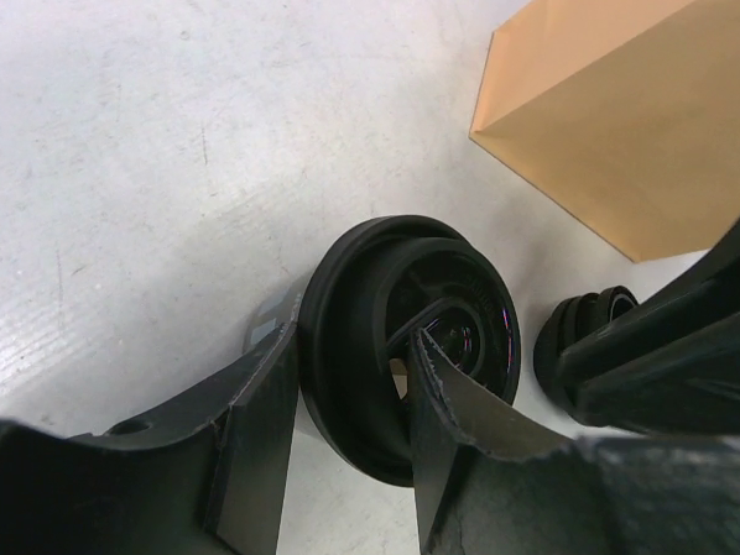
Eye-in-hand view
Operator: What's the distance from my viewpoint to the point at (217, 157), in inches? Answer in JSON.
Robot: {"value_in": 9.3}
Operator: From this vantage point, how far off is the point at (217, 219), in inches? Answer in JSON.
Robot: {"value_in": 9.1}
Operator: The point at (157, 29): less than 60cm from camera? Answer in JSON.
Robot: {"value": true}
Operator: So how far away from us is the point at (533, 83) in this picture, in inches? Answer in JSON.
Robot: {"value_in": 11.7}
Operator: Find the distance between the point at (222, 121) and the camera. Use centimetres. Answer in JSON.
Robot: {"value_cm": 24.1}
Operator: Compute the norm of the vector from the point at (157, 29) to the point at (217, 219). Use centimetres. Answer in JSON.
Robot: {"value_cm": 9.6}
